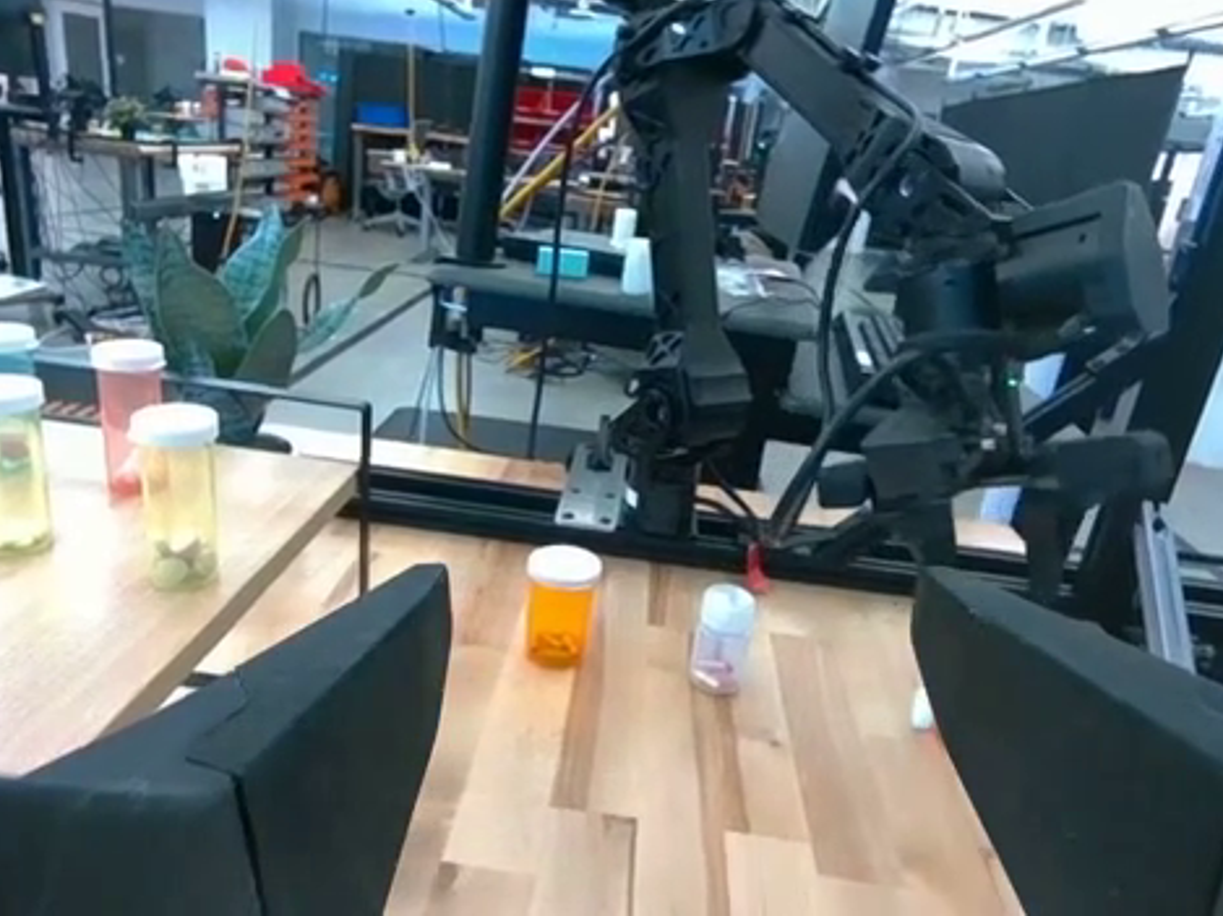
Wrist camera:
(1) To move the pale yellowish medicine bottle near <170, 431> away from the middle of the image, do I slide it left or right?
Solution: left
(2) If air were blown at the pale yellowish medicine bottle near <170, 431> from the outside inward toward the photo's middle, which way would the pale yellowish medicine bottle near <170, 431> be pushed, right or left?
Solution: right
